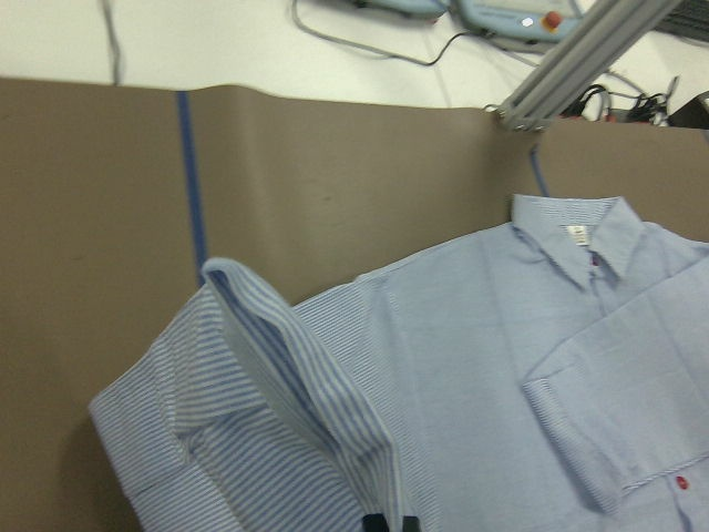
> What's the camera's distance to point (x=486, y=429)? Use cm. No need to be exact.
44 cm
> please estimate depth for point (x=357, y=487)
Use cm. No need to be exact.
19 cm
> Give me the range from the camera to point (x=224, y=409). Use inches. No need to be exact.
12 in
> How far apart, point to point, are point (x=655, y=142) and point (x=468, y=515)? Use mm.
621 mm
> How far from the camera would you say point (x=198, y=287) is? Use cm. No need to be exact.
40 cm
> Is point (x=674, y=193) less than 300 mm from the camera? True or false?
false
